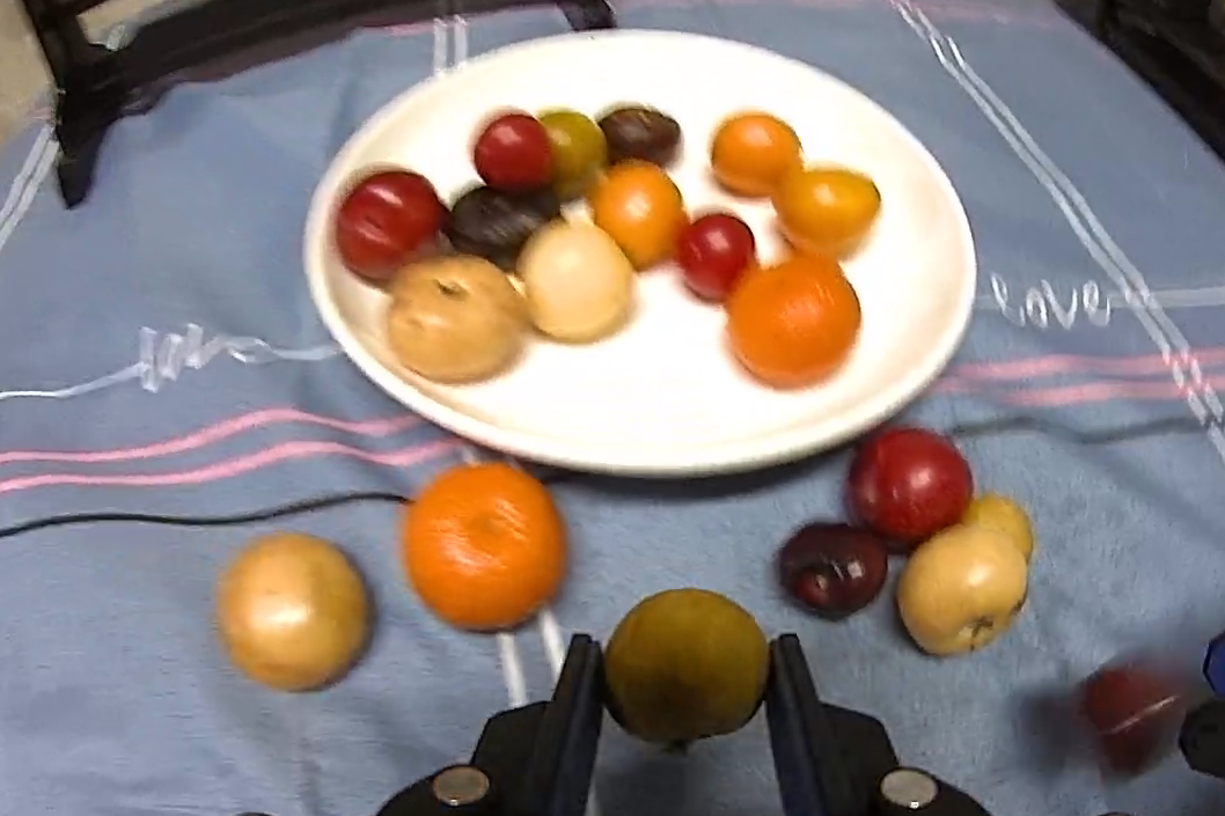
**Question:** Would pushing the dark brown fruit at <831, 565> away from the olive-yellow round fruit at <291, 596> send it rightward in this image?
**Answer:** Yes.

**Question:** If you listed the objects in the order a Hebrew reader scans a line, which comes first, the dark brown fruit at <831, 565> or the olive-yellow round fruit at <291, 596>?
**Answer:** The dark brown fruit.

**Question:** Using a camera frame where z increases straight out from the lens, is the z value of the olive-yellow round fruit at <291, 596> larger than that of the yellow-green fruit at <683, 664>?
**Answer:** Yes.

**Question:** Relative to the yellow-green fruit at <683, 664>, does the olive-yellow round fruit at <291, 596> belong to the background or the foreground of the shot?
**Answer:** The background.

